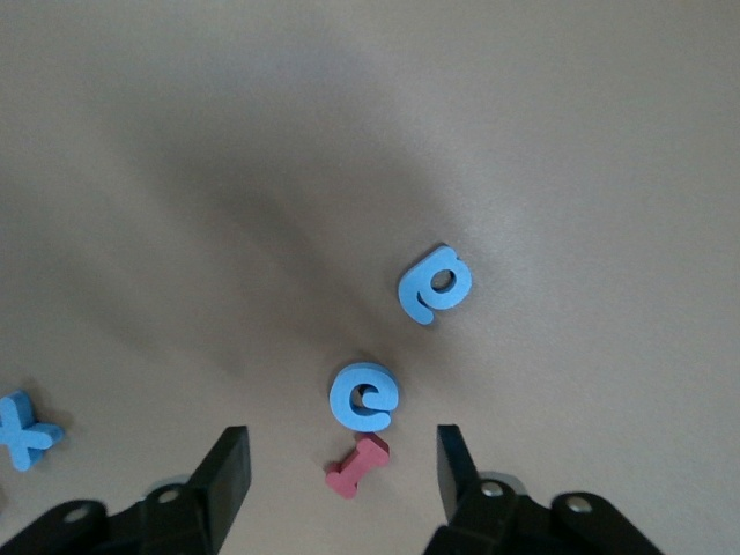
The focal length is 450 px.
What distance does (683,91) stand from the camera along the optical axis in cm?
18.4

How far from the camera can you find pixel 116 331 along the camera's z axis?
207 millimetres

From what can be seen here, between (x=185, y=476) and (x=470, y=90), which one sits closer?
(x=470, y=90)

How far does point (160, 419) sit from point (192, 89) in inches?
6.01

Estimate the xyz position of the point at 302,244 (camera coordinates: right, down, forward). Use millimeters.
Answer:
(-31, -15, 199)

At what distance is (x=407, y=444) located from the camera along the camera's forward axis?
0.215 m

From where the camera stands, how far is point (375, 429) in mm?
209

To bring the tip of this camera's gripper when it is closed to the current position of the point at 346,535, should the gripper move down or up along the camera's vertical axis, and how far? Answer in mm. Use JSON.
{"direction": "down", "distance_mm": 70}

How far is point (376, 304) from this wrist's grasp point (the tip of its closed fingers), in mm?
64

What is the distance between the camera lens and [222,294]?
20.4cm

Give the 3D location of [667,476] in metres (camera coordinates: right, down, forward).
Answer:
(0.144, 0.096, 0.215)

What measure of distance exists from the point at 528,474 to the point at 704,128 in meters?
0.173

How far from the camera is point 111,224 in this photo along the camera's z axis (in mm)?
199

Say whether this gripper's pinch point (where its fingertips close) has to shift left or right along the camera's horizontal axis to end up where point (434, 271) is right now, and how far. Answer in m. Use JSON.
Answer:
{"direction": "right", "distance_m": 0.038}

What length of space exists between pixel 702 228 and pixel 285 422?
0.684 feet

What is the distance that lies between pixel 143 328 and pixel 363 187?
0.396ft

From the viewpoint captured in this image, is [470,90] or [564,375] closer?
[470,90]

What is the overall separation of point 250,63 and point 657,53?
16.8cm

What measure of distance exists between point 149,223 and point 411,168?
0.118 m

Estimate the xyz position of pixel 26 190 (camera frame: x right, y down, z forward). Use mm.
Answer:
(-153, -39, 196)

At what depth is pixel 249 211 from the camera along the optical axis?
0.197 metres

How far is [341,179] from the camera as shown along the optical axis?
19.4cm

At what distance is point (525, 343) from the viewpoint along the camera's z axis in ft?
0.673

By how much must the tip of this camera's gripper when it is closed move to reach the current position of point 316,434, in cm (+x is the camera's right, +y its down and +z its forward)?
(-1.6, 1.5, 5.1)
